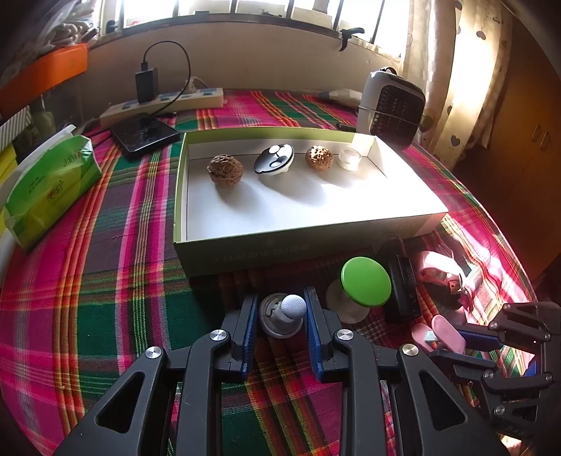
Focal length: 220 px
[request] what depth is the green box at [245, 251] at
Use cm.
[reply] Roughly 12.4 cm
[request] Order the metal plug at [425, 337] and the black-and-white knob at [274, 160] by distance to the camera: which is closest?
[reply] The metal plug
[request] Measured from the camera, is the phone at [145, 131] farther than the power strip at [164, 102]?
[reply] No
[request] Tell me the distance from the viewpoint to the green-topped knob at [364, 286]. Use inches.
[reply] Roughly 4.4 in
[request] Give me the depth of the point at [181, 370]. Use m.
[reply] Roughly 0.062 m
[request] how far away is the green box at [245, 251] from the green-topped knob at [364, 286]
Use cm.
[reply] Roughly 7.1 cm
